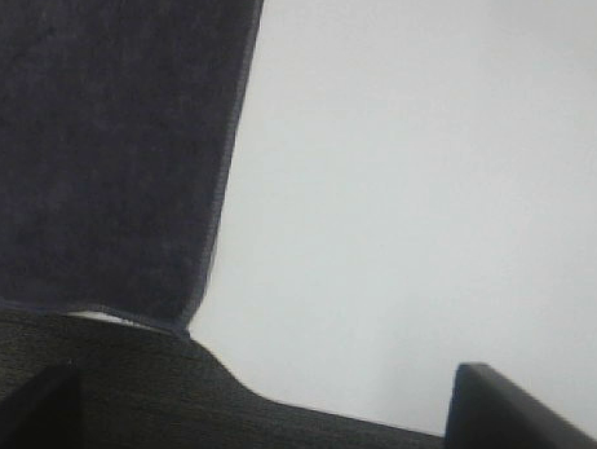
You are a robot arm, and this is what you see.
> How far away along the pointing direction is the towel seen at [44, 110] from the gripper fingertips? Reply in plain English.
Along where the gripper points, the separation between its tips and the towel seen at [44, 110] is 29.4 centimeters.
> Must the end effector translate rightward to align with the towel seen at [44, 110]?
no
